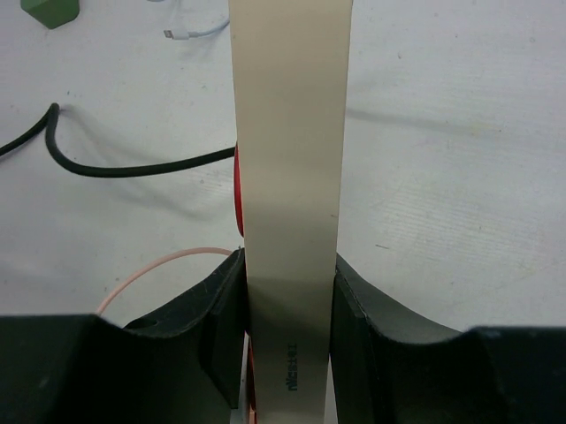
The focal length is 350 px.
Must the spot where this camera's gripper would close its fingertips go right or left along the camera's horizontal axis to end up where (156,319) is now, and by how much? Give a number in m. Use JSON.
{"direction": "left", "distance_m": 0.029}

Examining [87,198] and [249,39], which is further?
[87,198]

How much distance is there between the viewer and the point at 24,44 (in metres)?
0.384

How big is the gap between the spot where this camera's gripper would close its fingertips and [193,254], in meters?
0.163

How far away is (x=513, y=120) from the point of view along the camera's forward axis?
0.238 metres

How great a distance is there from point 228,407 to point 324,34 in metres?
0.100

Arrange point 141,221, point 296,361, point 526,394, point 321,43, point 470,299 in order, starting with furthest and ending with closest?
1. point 141,221
2. point 470,299
3. point 296,361
4. point 321,43
5. point 526,394

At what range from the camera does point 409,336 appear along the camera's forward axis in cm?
6.1

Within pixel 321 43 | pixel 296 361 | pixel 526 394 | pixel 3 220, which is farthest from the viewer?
pixel 3 220

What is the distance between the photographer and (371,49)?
27.3cm

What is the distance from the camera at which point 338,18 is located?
7.6 centimetres

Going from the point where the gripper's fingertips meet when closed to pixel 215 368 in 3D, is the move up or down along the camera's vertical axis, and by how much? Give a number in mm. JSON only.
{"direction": "down", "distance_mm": 17}

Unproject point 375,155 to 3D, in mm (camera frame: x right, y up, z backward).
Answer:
(64, 46, -261)

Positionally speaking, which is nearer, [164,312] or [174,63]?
[164,312]

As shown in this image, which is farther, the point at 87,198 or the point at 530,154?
the point at 87,198

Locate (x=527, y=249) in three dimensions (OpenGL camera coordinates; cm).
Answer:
(15.5, -2.1, -22.5)

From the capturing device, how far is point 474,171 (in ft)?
0.789

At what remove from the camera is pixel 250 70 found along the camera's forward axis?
81 mm

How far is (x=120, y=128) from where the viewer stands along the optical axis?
0.330m

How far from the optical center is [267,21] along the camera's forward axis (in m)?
0.077

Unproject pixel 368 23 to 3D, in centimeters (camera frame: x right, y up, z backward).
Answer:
(6.3, 15.6, -27.7)

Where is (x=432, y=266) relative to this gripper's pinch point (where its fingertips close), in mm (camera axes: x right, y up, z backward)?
(100, -16, -90)

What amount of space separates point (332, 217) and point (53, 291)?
336 millimetres

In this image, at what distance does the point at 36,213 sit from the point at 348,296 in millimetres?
369

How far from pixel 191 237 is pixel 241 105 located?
0.225 m

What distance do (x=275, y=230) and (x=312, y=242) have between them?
0.45 inches

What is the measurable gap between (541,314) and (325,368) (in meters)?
0.175
